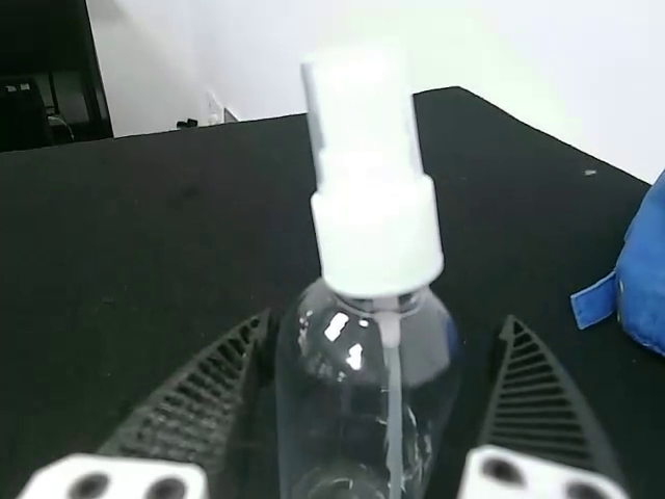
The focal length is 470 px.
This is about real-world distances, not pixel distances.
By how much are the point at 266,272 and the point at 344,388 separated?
0.154m

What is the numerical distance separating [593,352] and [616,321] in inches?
1.16

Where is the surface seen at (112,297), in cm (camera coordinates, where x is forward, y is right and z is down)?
(23.5, -10.6, 2.7)

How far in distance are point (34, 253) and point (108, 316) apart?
70mm

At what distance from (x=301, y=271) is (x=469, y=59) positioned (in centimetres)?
40.9

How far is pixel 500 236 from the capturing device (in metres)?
0.282

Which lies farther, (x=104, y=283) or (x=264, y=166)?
(x=264, y=166)

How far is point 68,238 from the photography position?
0.269 metres

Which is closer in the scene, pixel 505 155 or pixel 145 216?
pixel 145 216

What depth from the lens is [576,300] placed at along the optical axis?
8.83 inches

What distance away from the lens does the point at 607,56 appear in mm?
414

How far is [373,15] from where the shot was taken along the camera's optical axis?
65.6 centimetres

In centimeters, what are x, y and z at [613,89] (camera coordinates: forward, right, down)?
(41.8, 25.4, -13.6)

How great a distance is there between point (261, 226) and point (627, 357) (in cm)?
20.0

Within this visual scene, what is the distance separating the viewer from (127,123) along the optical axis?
1.516 meters

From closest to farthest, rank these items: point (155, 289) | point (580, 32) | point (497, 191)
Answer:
point (155, 289), point (497, 191), point (580, 32)

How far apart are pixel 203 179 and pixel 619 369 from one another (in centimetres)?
26.7

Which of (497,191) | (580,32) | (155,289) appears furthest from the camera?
(580,32)

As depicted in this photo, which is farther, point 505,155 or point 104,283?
point 505,155

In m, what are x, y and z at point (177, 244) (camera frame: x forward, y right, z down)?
(0.270, -0.086, 0.001)

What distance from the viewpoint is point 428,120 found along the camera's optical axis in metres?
0.430

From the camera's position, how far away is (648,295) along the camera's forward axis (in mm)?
207

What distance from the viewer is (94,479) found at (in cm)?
7.5
